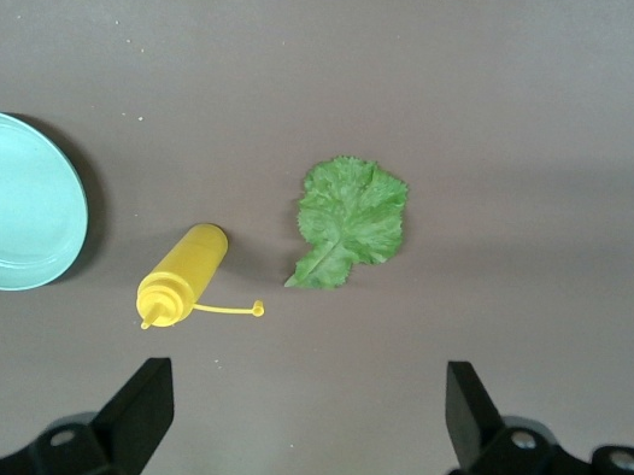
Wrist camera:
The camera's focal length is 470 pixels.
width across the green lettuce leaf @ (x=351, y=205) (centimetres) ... 11.1
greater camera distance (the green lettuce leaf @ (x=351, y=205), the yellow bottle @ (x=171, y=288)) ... green lettuce leaf
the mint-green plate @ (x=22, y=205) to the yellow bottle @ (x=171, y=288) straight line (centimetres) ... 26.2
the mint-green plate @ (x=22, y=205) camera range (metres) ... 0.510
